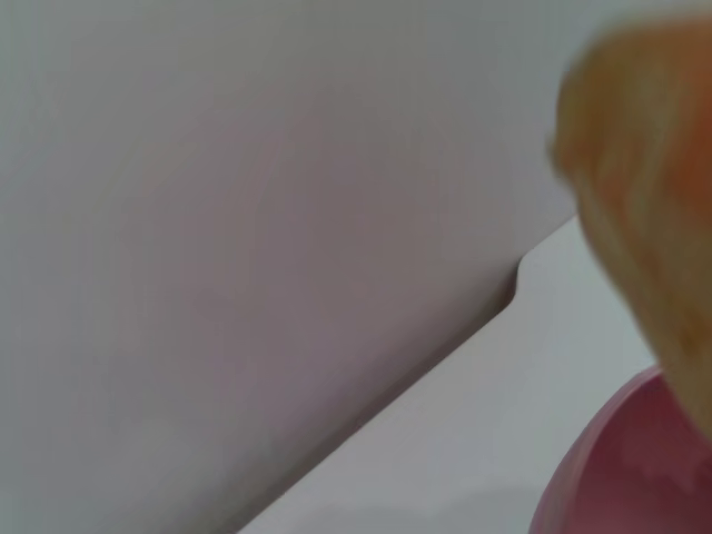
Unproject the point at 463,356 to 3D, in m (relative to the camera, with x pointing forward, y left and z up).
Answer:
(0.424, -0.072, -0.054)

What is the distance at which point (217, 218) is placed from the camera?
0.27 meters

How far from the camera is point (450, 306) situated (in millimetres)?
450

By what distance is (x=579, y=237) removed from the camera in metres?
0.51

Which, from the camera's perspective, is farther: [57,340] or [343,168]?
[343,168]

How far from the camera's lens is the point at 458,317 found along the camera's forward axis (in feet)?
1.53

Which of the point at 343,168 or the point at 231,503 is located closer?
the point at 343,168

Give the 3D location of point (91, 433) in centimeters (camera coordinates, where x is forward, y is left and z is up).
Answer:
(28.0, 10.5, -6.7)

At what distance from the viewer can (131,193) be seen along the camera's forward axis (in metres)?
0.24

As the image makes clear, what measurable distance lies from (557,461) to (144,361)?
0.722 ft

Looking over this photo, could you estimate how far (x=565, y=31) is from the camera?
39.6cm

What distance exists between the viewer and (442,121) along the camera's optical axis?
0.35m

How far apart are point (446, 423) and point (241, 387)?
0.401 ft

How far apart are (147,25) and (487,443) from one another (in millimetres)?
271

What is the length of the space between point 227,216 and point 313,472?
0.532 ft

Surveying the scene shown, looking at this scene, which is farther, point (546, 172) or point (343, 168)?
point (546, 172)

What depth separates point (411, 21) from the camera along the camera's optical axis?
0.988 feet
